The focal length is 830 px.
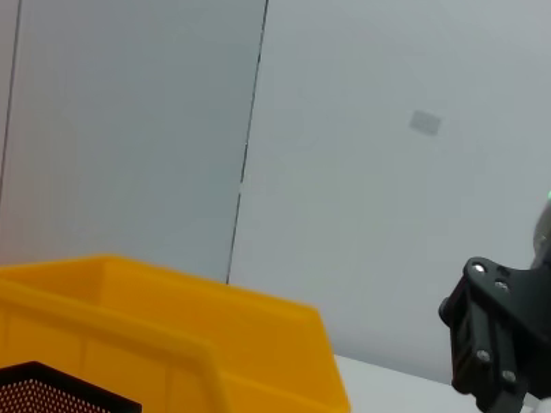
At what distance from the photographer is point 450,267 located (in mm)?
904

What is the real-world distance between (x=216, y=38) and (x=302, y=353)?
1.336 ft

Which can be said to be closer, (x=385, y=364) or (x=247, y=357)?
(x=247, y=357)

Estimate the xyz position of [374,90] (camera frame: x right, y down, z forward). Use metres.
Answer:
(0.109, -0.128, 0.921)

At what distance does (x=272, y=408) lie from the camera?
572 millimetres

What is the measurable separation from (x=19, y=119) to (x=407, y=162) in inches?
17.89

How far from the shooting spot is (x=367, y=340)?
0.939 metres

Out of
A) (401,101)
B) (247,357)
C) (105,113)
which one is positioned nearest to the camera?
(247,357)

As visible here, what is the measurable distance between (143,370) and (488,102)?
0.547 meters

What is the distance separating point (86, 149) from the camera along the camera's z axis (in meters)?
0.683

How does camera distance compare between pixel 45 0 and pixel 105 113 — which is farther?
pixel 105 113

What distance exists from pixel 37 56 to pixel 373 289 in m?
0.478

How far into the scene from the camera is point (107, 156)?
0.712 metres

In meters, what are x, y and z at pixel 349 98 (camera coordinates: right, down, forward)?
(0.083, -0.121, 0.931)

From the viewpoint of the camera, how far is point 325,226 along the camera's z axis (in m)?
0.949

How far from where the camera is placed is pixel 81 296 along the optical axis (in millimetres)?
618

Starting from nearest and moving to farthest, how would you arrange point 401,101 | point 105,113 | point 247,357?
point 247,357, point 105,113, point 401,101

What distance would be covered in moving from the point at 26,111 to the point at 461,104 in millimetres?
476

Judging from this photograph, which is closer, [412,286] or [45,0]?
[45,0]

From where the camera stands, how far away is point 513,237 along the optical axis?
0.881m

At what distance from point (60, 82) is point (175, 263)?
0.280 metres

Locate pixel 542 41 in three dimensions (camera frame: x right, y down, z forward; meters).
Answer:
(0.271, -0.168, 0.862)

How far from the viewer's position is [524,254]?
877 mm
